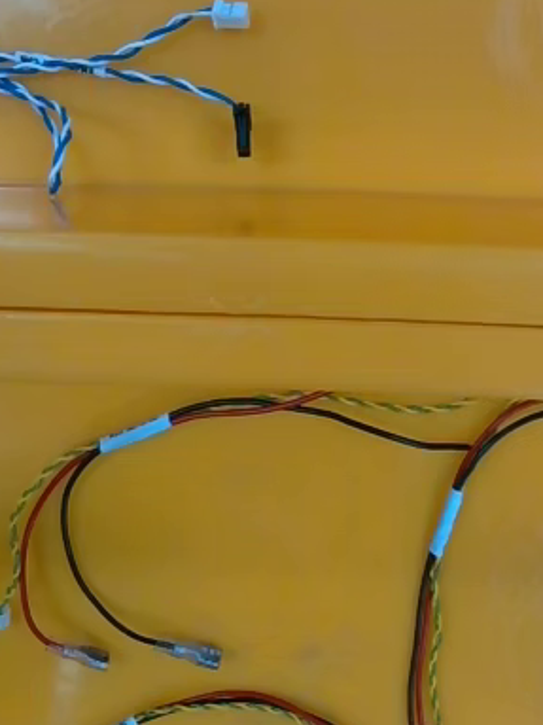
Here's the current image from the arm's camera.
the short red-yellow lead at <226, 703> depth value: 10.0in
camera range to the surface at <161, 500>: 9.2in
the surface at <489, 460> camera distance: 8.8in
